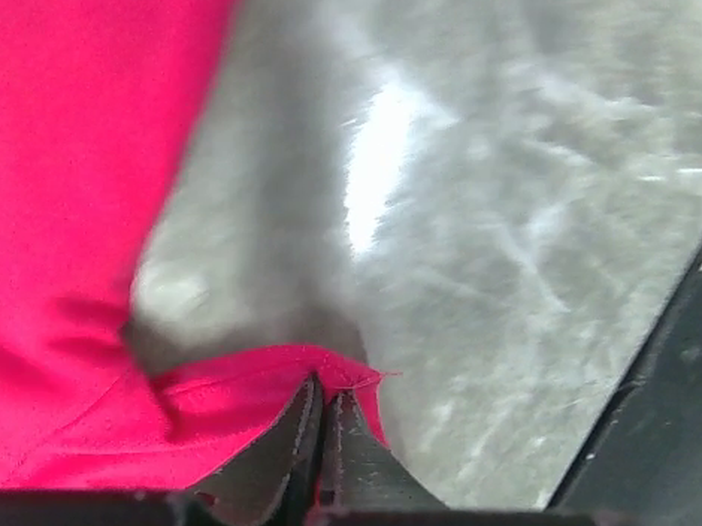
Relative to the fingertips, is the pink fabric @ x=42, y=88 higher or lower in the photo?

Higher

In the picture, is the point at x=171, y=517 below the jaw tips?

Yep

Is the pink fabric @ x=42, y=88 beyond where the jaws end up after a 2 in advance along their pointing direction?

Nope

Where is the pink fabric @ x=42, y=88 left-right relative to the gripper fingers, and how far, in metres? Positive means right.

-0.058

